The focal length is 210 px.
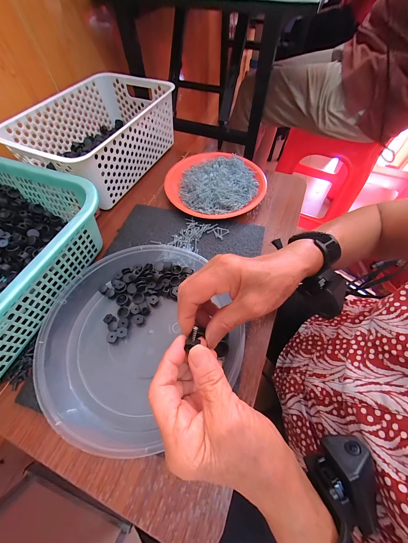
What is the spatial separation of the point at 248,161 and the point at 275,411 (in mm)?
498

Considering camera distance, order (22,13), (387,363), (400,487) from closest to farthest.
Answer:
(400,487), (387,363), (22,13)

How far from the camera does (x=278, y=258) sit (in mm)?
204

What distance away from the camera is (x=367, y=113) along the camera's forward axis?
1.825 ft

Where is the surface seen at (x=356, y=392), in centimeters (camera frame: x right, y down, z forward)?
(15.8, 12.6, 21.4)

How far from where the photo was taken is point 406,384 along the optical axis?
18.7 cm

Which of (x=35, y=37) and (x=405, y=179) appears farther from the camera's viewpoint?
(x=405, y=179)

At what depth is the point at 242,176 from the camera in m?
0.403

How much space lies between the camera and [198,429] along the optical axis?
0.137m

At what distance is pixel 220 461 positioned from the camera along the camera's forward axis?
0.417ft

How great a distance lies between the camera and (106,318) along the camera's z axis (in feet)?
0.911

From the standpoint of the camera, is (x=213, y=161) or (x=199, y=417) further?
(x=213, y=161)

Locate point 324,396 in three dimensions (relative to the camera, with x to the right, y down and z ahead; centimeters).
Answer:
(14.8, 15.4, 25.5)

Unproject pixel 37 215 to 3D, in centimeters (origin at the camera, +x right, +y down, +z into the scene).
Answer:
(-28.7, -9.6, 35.6)

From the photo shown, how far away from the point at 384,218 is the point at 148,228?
35.1 cm

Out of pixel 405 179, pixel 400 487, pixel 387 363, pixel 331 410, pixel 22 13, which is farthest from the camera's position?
pixel 405 179

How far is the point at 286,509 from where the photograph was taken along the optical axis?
13.0 cm

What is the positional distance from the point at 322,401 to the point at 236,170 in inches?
15.71

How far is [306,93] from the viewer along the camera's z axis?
57.0 cm

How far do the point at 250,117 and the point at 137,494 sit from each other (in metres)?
0.982

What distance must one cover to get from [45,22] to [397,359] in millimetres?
778

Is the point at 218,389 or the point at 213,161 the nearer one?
the point at 218,389

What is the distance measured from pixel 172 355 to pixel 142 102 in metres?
0.564
